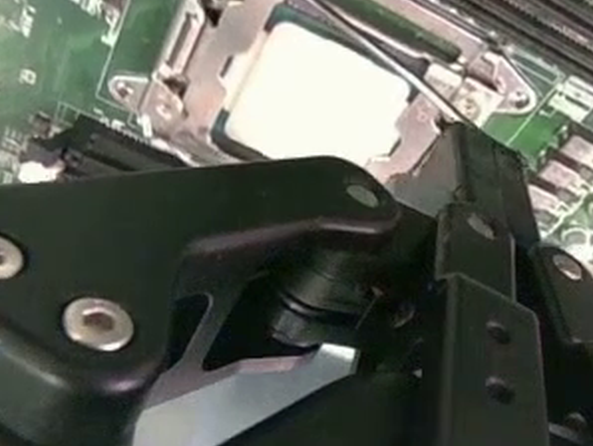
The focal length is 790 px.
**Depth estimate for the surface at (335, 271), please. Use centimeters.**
10.8cm.

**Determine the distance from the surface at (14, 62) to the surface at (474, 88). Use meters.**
0.129m.

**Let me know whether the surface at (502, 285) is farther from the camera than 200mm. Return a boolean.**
False

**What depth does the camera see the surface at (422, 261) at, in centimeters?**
11.4cm.

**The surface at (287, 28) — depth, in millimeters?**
200mm.

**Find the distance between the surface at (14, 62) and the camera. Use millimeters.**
234mm.

